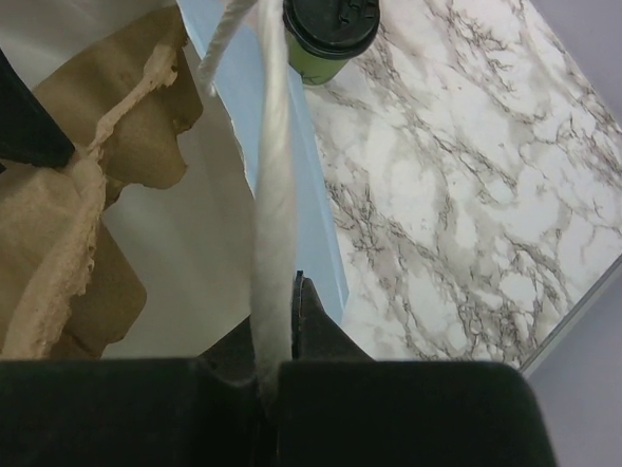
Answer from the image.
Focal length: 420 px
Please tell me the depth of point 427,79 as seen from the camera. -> 50.7 cm
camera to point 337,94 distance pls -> 48.1 cm
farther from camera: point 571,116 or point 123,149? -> point 571,116
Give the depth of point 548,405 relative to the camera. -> 49.9 cm
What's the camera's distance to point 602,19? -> 50.1 cm
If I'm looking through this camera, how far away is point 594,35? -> 51.9 cm
